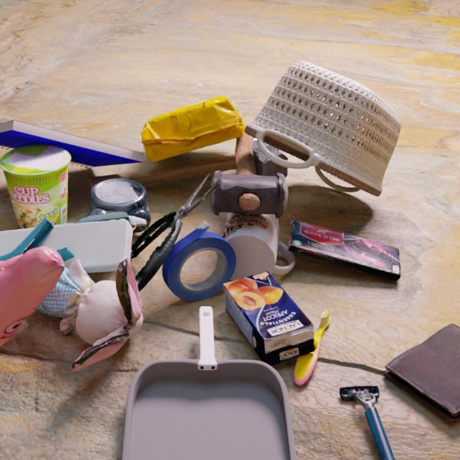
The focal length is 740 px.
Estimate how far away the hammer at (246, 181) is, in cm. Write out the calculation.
Edges: (245, 133), (245, 215)
Real size across the line of sight ≈ 11.7 cm
Size in the image = 215 − 133 = 82 px
Depth = focal length × real size / size in the image = 740 × 11.7 / 82 = 105.6 cm
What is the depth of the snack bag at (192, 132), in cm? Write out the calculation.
Edges: (142, 142), (239, 113)
Real size across the line of sight ≈ 16.6 cm
Size in the image = √((239 − 142)² + (142 − 113)²) = 101 px
Depth = focal length × real size / size in the image = 740 × 16.6 / 101 = 121.6 cm
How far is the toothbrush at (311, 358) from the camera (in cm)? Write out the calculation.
Edges: (328, 310), (296, 386)
Real size across the line of sight ≈ 9.3 cm
Size in the image = √((328 − 296)² + (386 − 310)²) = 82 px
Depth = focal length × real size / size in the image = 740 × 9.3 / 82 = 83.9 cm
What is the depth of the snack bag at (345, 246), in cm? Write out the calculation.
Edges: (290, 234), (400, 265)
Real size across the line of sight ≈ 15.4 cm
Size in the image = √((400 − 290)² + (265 − 234)²) = 114 px
Depth = focal length × real size / size in the image = 740 × 15.4 / 114 = 100.0 cm
